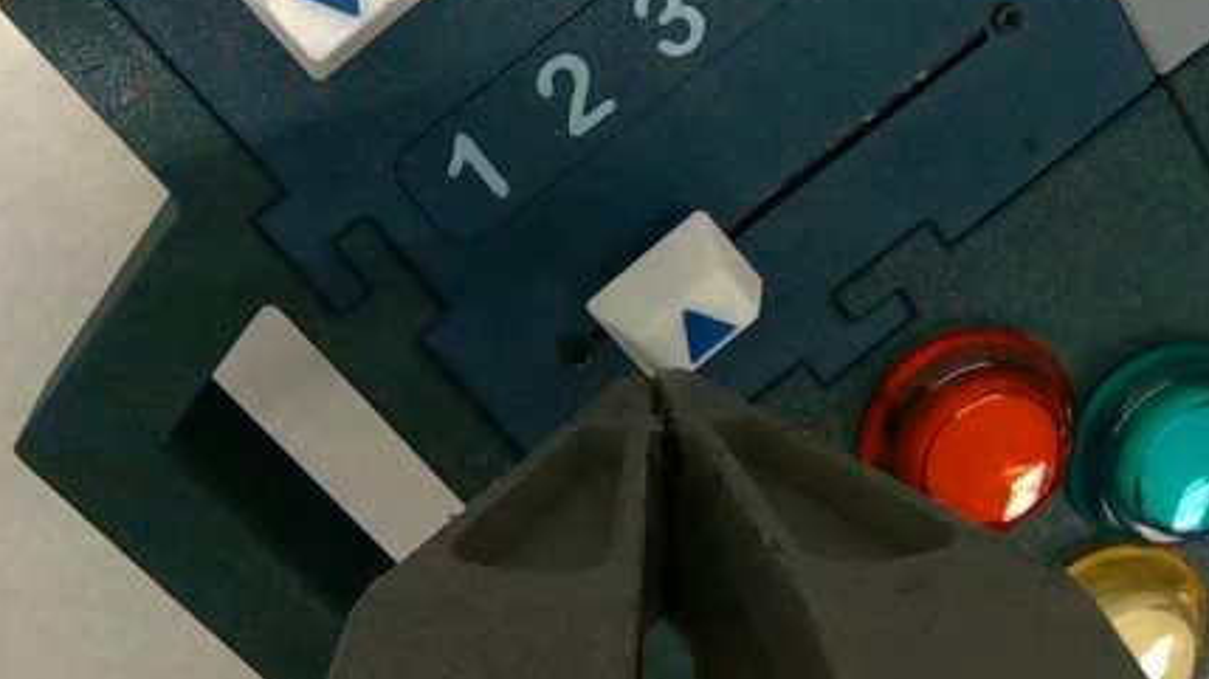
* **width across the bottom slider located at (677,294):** 19mm
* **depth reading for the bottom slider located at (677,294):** 149mm
